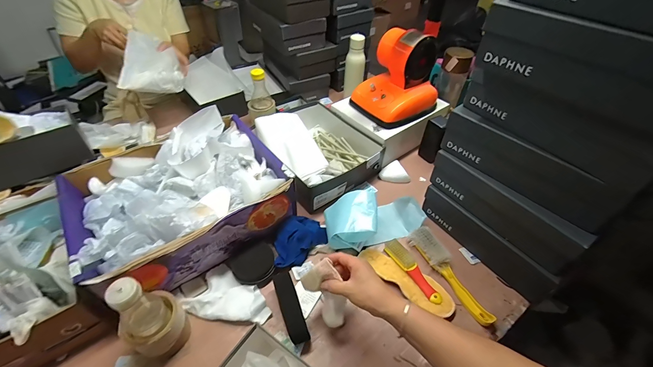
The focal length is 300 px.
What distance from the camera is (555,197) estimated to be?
0.50 meters

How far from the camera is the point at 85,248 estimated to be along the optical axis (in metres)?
0.50

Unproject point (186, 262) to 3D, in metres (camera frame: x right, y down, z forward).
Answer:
(-0.269, 0.152, 0.570)

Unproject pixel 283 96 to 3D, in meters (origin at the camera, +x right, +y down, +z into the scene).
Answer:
(-0.157, -0.319, 1.086)

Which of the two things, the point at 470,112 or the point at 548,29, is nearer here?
the point at 548,29

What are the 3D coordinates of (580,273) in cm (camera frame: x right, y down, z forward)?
(75.1, 26.5, 87.6)

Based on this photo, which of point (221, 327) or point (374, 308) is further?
point (221, 327)

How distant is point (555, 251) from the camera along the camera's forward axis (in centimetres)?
51.5

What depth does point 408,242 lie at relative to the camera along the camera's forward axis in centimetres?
68.3

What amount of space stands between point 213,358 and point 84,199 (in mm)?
456

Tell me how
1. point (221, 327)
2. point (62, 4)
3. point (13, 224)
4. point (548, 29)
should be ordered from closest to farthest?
point (548, 29) → point (221, 327) → point (13, 224) → point (62, 4)

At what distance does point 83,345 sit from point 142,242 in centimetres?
22.2

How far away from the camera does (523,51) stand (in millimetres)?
427

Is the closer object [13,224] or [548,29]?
[548,29]

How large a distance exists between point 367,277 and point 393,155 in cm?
46.7

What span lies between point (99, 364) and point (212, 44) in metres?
2.45

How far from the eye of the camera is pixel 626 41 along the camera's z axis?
0.34 metres

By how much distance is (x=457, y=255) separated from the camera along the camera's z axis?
66.1cm

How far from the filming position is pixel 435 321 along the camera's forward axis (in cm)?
42.1

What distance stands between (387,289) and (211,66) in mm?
910

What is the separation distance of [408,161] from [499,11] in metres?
0.46

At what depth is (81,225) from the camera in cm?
56.6

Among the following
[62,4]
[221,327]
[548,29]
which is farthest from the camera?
[62,4]
